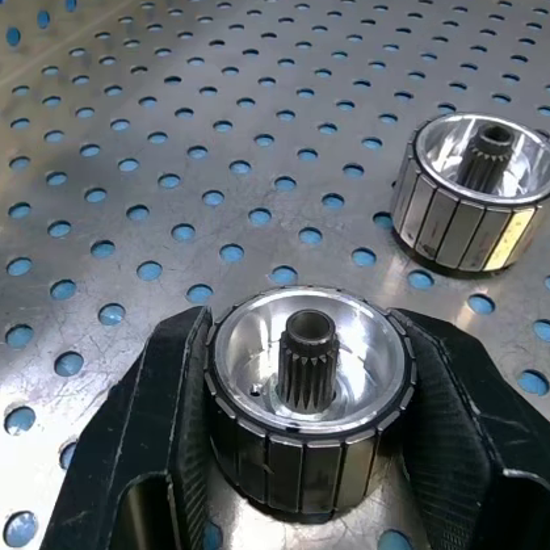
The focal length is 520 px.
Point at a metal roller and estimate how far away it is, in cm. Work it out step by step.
Pixel: (482, 179)
Edge pixels: (437, 263), (508, 121)
Apparent size = √((508 - 437)² + (263 - 121)²) = 159 px
Physical size ≈ 3.7 cm
Distance = focal length × physical size / apparent size = 520 × 3.7 / 159 = 12.1 cm
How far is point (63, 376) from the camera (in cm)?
11.3
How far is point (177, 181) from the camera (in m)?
0.15
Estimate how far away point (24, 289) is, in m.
0.13
